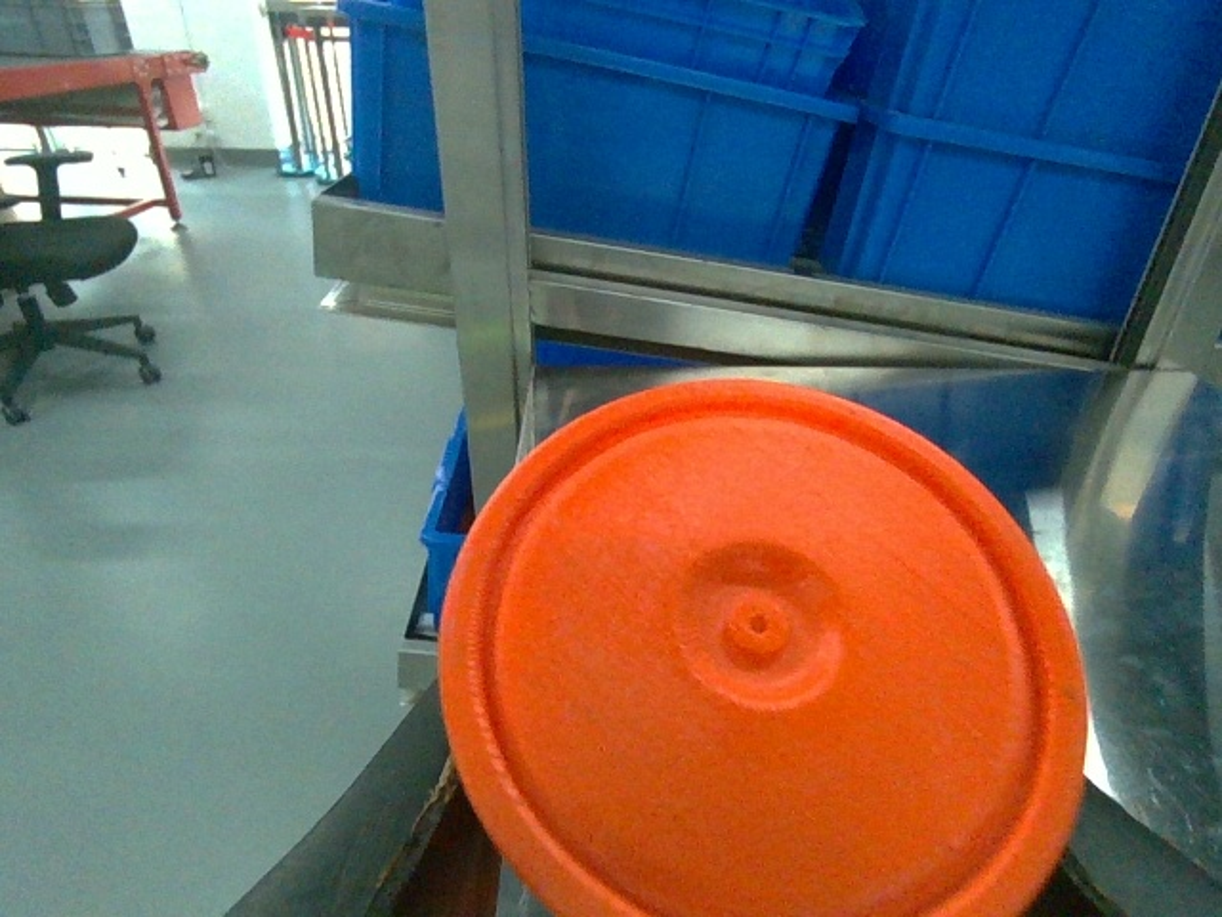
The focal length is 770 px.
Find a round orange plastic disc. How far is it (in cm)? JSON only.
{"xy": [760, 669], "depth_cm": 6.5}
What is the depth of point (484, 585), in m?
0.066
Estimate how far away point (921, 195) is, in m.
0.705
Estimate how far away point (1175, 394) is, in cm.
68.2
